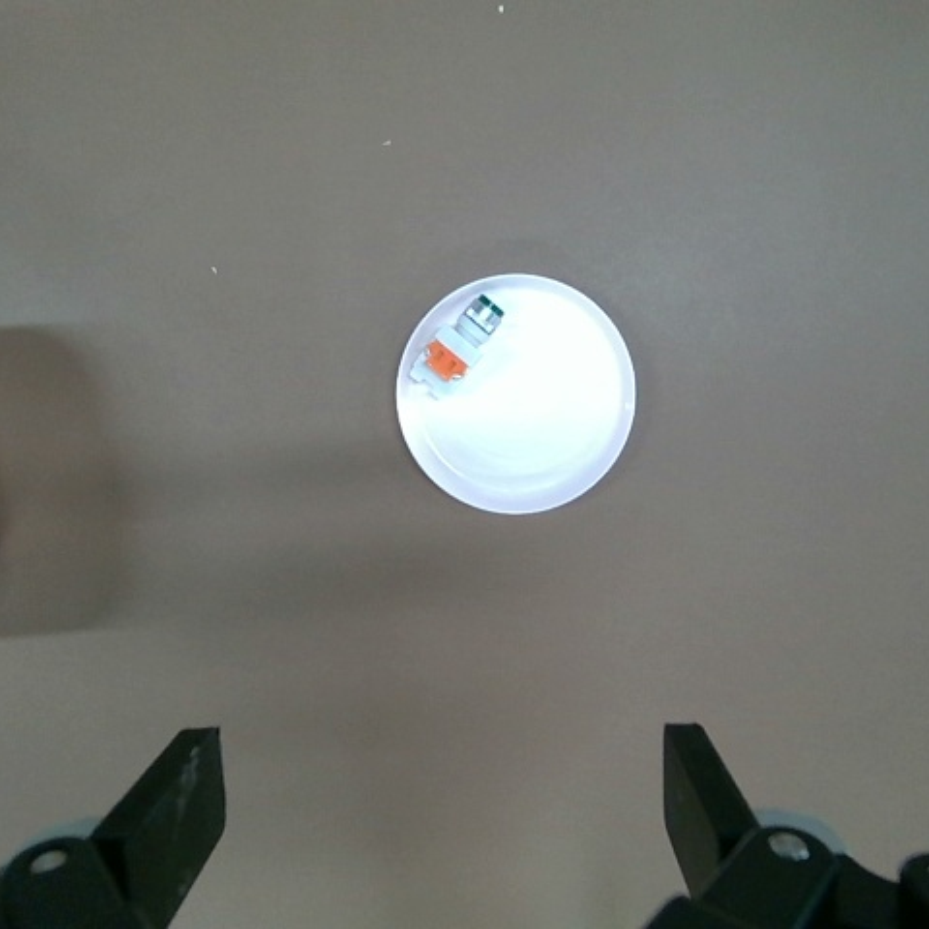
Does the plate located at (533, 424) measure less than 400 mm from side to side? yes
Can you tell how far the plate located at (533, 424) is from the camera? Estimated at 59.6 cm.
